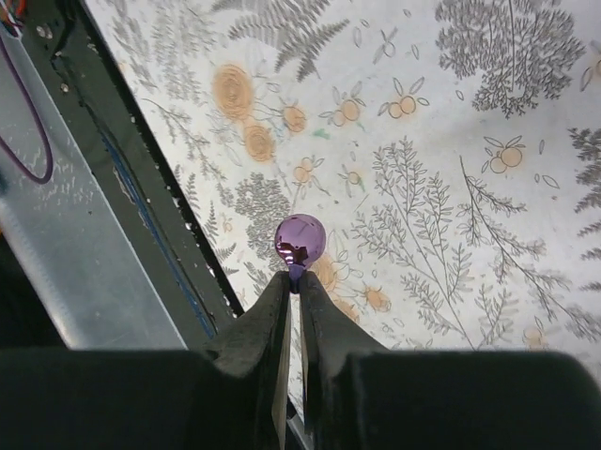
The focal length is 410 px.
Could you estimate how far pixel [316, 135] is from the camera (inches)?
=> About 10.6 inches
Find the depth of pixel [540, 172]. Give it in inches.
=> About 7.9 inches
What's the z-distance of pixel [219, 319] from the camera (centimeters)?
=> About 42.6 centimeters
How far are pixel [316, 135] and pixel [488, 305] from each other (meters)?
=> About 0.151 meters
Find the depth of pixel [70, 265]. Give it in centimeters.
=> About 61.8 centimeters
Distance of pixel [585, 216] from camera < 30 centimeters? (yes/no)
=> Yes
